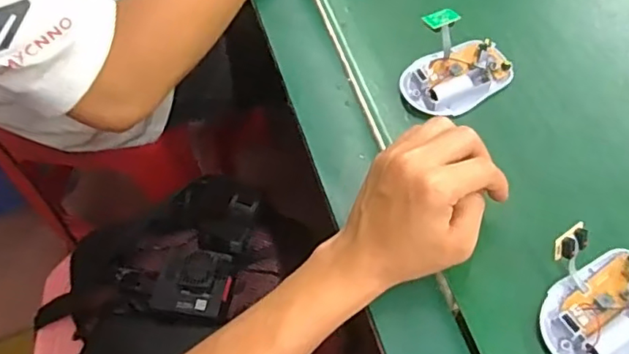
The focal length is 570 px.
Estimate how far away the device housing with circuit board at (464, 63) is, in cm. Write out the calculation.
Opposite edges: (422, 19), (507, 86)
Physical size ~ 8.8 cm
Size in pixels = sqrt((507 - 422)**2 + (86 - 19)**2) = 108 px
Depth = focal length * physical size / size in pixels = 570 * 8.8 / 108 = 46.4 cm
